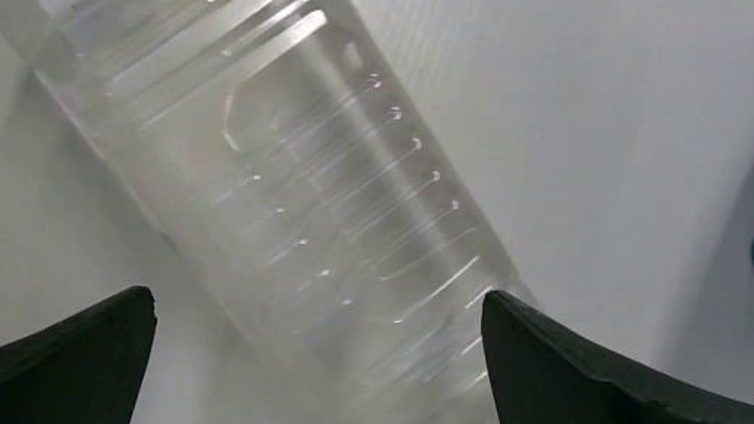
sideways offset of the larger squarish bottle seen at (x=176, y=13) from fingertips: 0.054 metres left
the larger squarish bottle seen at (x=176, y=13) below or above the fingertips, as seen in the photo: above
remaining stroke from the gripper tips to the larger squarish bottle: 0.113 metres
